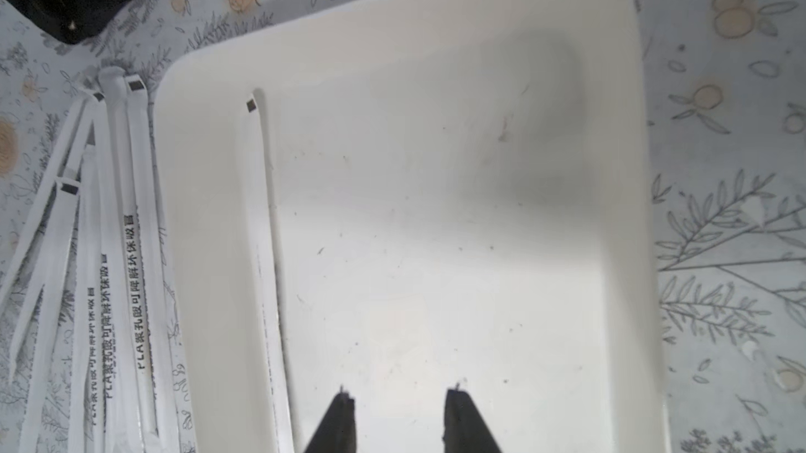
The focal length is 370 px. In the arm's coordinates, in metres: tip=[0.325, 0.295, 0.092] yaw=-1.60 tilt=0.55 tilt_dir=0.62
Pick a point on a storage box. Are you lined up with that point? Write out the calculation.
Storage box: pixel (448, 184)
Spot straight below the gripper: (458, 319)
Offset right in the image: about -0.005 m
Offset up in the image: about 0.055 m
Image right, in the arm's axes = (cos(yaw), sin(yaw)) = (cos(-1.60), sin(-1.60)) = (-0.029, -1.000)
Image up, in the arm's axes = (-sin(yaw), cos(yaw)) = (1.000, -0.029)
Move = offset right * image right + offset up * image up = -0.005 * (-0.029, -1.000) + 0.055 * (1.000, -0.029) = (0.055, 0.003) m
Target = tip + move = (0.325, 0.295) + (0.055, 0.003) = (0.380, 0.298) m
Length of the move = sqrt(0.055^2 + 0.003^2) = 0.055 m
Lined up (within 0.02 m)? 0.055 >= 0.02, so no
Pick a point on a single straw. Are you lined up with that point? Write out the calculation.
Single straw: pixel (264, 242)
Spot straight below the gripper: (458, 319)
Offset right in the image: about -0.098 m
Offset up in the image: about 0.026 m
Image right, in the arm's axes = (cos(yaw), sin(yaw)) = (cos(-1.60), sin(-1.60)) = (-0.029, -1.000)
Image up, in the arm's axes = (-sin(yaw), cos(yaw)) = (1.000, -0.029)
Move = offset right * image right + offset up * image up = -0.098 * (-0.029, -1.000) + 0.026 * (1.000, -0.029) = (0.029, 0.097) m
Target = tip + move = (0.325, 0.295) + (0.029, 0.097) = (0.354, 0.392) m
Length of the move = sqrt(0.029^2 + 0.097^2) = 0.101 m
Lined up (within 0.02 m)? 0.101 >= 0.02, so no
